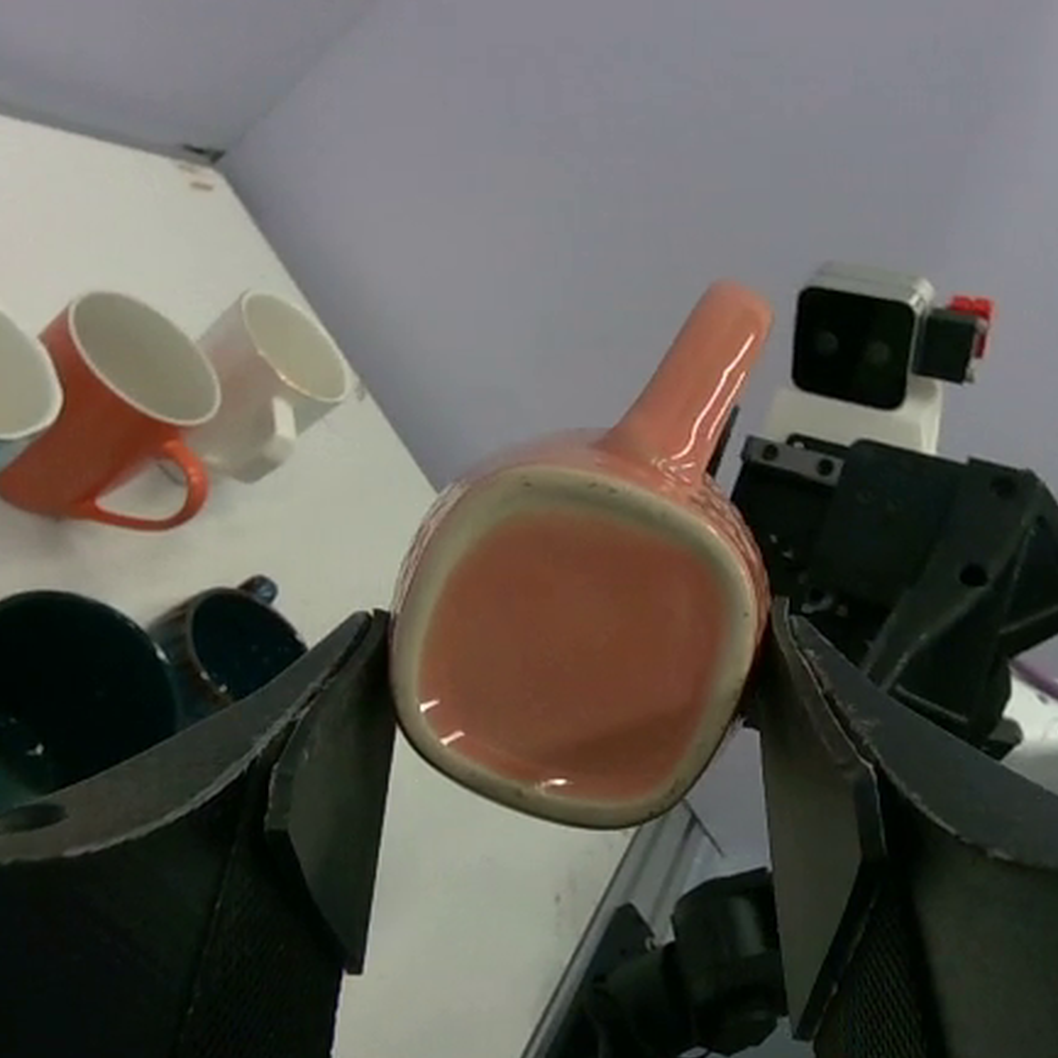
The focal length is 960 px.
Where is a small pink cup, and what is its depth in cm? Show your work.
Pixel: (577, 609)
Opposite edges: (410, 551), (757, 557)
Size in the image = √((757 - 410)² + (557 - 551)²) = 347 px
Physical size ≈ 4.3 cm
Distance = focal length · physical size / size in the image = 960 · 4.3 / 347 = 11.9 cm
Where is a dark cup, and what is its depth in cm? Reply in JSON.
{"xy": [226, 638], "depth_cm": 50.1}
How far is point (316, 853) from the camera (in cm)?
10.2
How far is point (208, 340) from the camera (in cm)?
54.8
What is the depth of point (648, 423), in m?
0.130
